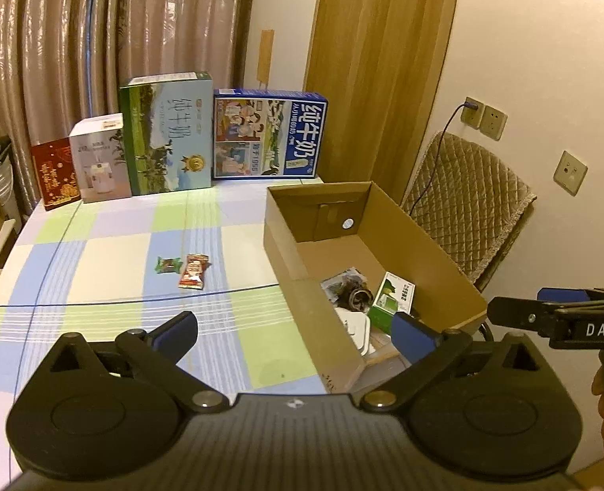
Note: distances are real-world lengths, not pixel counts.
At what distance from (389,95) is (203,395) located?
959 mm

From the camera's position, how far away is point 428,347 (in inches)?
3.96

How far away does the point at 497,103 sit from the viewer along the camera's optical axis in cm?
66.1

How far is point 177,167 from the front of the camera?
0.617m

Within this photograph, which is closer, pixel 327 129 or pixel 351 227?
pixel 351 227

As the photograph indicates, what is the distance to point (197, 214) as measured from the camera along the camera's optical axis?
0.603 m

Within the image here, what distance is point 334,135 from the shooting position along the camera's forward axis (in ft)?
2.782

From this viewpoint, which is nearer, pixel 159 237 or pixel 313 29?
pixel 159 237

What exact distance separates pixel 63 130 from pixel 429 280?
172.3cm

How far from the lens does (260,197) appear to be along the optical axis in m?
0.689

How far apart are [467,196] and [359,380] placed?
0.726m

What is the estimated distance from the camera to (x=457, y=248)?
817mm

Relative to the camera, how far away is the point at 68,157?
49.3 cm

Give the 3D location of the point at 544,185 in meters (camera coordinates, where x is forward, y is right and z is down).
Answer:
(0.580, 0.649, -0.156)

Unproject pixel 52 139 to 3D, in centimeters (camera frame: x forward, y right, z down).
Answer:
(105.7, -130.9, -55.3)

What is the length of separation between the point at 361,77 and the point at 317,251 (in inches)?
21.64

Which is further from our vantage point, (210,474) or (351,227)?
(351,227)
